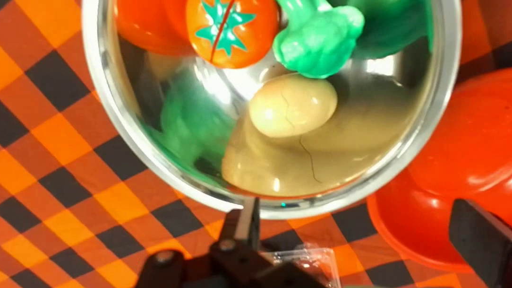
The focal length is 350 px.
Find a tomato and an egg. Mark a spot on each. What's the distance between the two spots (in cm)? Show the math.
Tomato: pixel (256, 40), depth ≈ 22.1 cm
Egg: pixel (295, 105), depth ≈ 23.6 cm
Difference across the image ≈ 4.6 cm
Depth difference = 23.6 − 22.1 = 1.5 cm
Distance = √(difference across the image² + depth difference²) = √(4.6² + 1.5²) = 4.8 cm
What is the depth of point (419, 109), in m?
0.185
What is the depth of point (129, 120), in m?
0.211
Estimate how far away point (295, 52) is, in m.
0.211
